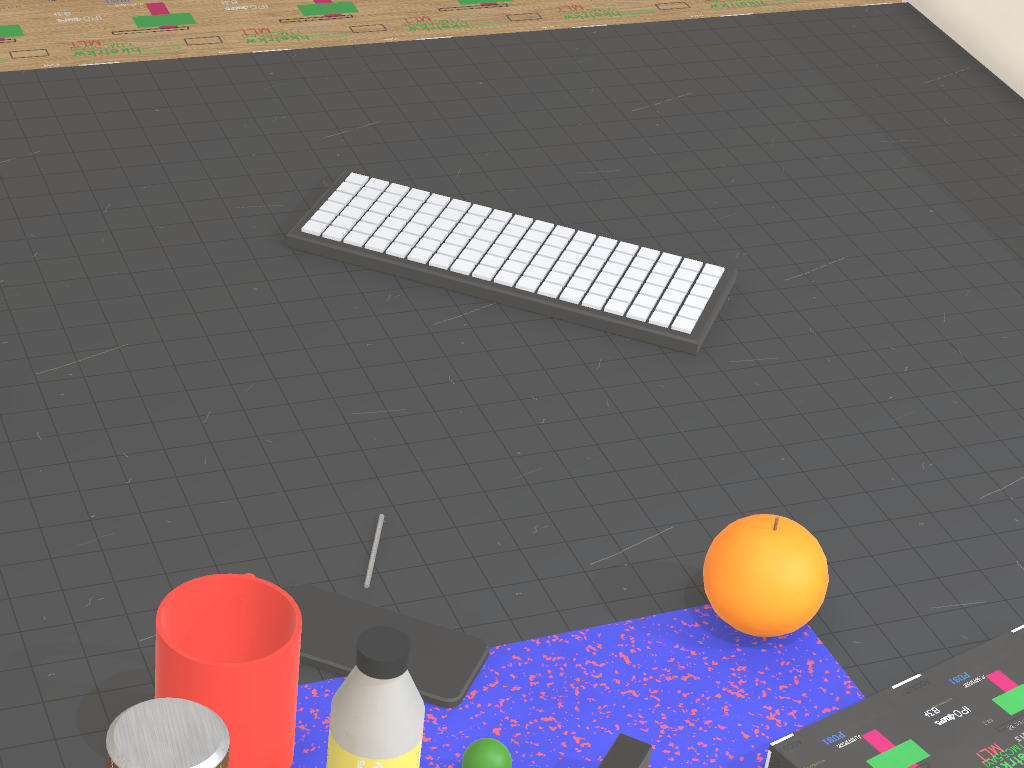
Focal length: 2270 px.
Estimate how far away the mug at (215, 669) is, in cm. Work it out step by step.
True size ≈ 8.3 cm
Edge pixels: (155, 668), (298, 672)
Size in pixels = √((298 − 155)² + (672 − 668)²) = 143 px
Depth = focal length × true size / size in pixels = 2270 × 8.3 / 143 = 131.8 cm
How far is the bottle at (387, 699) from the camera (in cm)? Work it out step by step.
True size ≈ 5.0 cm
Edge pixels: (334, 695), (423, 702)
Size in pixels = √((423 − 334)² + (702 − 695)²) = 89 px
Depth = focal length × true size / size in pixels = 2270 × 5.0 / 89 = 127.5 cm
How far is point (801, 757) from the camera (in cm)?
140.2
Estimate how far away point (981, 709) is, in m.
1.457
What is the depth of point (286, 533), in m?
1.580
